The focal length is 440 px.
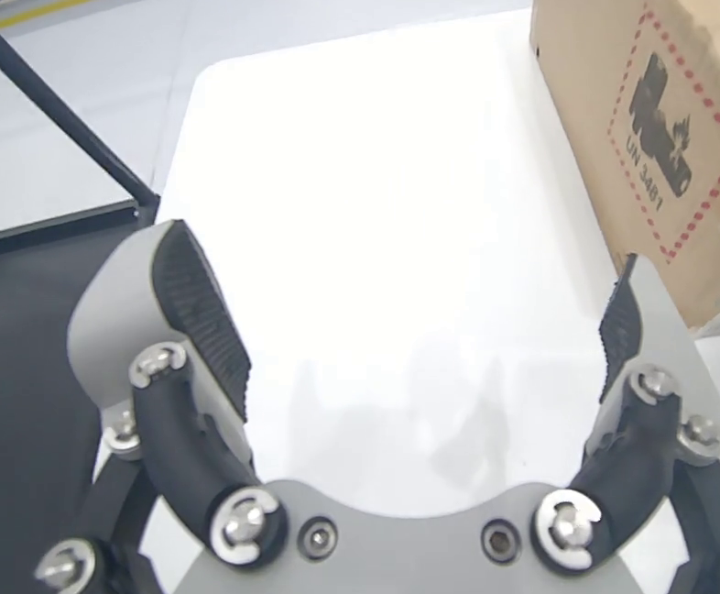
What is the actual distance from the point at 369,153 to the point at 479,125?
0.310 ft

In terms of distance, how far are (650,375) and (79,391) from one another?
642 mm

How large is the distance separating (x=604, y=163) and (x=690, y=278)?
10.0 cm

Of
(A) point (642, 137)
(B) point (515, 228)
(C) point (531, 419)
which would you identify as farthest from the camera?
(B) point (515, 228)

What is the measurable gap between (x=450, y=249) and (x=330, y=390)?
12.3 cm

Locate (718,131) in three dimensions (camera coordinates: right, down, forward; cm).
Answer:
(13.5, -6.1, 14.2)

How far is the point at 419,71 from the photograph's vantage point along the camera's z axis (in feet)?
1.25

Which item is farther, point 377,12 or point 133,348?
point 377,12

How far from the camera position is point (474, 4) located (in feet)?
4.41

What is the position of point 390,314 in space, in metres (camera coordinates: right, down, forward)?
(0.021, 0.012, 0.293)

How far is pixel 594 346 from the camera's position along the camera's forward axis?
25.4 cm

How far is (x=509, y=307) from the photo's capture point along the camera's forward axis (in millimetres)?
276

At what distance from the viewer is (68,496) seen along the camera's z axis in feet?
1.72

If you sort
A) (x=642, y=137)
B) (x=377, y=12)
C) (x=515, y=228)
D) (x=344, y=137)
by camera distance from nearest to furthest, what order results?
(x=642, y=137), (x=515, y=228), (x=344, y=137), (x=377, y=12)

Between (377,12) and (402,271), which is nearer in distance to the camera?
(402,271)

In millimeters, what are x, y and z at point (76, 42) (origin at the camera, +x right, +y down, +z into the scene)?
(-1148, -1009, 1685)

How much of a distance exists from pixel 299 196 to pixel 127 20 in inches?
75.37

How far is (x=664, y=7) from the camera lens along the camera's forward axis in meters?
0.15

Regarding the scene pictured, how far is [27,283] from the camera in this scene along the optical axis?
2.182 feet

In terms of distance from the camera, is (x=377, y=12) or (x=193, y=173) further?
(x=377, y=12)

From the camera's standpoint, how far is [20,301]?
2.146 ft

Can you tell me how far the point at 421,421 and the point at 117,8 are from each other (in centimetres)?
223.6

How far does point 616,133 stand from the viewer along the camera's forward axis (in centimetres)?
22.9
